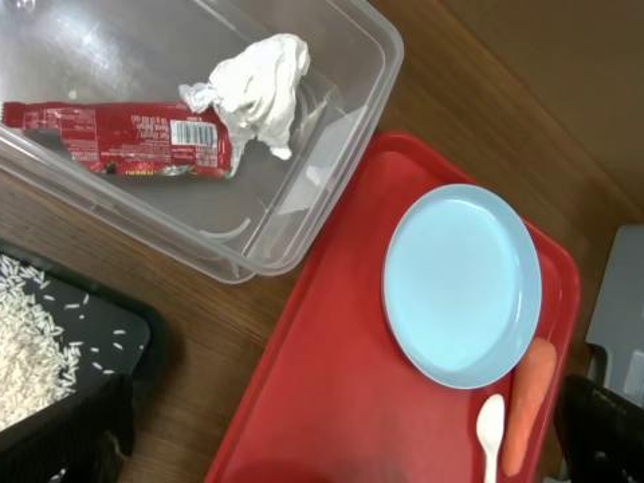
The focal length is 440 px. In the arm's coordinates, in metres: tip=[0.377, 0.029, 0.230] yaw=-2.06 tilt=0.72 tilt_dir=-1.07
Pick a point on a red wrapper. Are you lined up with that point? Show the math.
Red wrapper: at (120, 134)
Where the gripper would land, going straight down: (197, 328)
Offset right in the image ≈ -0.058 m
Offset up in the image ≈ 0.124 m
Image right, in the arm's axes = (cos(yaw), sin(yaw)) = (cos(-2.06), sin(-2.06)) = (-0.470, -0.883)
Image up, in the arm's axes = (-sin(yaw), cos(yaw)) = (0.883, -0.470)
Move = offset right * image right + offset up * image up = -0.058 * (-0.470, -0.883) + 0.124 * (0.883, -0.470) = (0.137, -0.007) m
Target = tip + move = (0.377, 0.029) + (0.137, -0.007) = (0.514, 0.022) m
Distance to move = sqrt(0.137^2 + (-0.007)^2) = 0.137 m
Lined up (within 0.02 m)? 0.137 >= 0.02, so no
